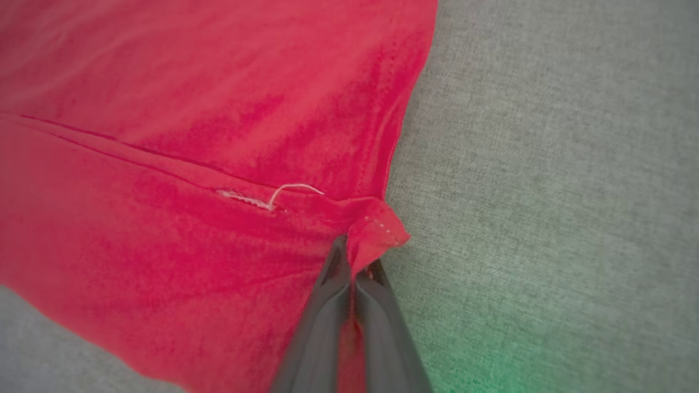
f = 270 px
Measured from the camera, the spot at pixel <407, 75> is 11 centimetres away.
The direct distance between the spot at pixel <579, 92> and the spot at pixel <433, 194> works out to 8 centimetres.
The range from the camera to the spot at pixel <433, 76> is 11 centimetres.
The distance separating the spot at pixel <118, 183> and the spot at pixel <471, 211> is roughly 14 centimetres.
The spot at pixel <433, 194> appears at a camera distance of 10 centimetres.
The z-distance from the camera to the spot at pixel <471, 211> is 10 centimetres.
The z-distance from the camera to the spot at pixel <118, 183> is 11 centimetres.
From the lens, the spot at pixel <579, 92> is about 11 centimetres away.
